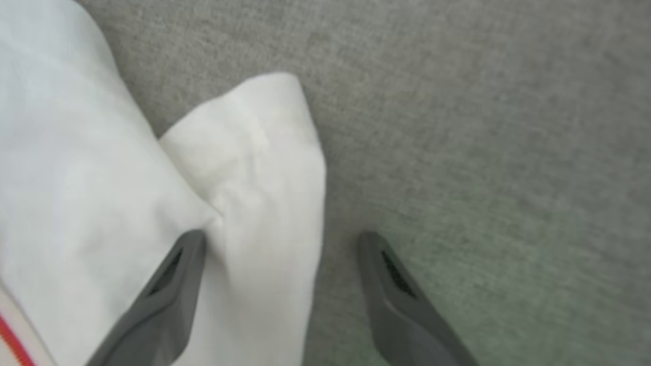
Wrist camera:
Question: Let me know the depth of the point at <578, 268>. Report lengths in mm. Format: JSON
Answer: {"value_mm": 94}

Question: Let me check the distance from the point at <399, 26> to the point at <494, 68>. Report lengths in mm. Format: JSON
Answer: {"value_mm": 24}

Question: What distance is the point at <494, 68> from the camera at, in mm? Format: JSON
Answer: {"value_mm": 98}

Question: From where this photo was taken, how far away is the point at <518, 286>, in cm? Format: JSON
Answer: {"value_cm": 9.3}

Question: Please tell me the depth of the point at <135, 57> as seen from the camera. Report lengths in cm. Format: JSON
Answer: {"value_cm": 9.7}

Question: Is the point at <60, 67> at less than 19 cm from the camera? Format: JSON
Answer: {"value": true}

